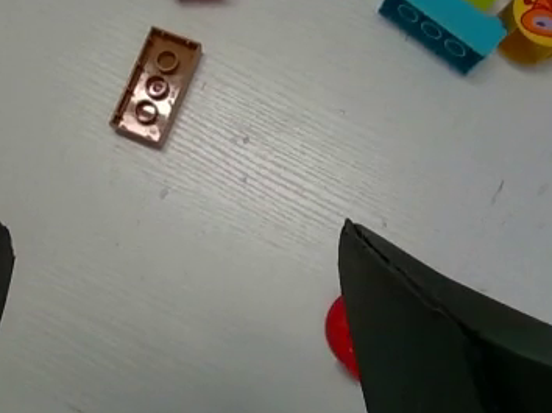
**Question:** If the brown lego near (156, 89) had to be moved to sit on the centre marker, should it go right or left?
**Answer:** right

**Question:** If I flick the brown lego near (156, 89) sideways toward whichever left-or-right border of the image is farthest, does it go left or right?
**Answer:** right

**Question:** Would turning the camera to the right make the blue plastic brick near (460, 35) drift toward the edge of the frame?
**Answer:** no

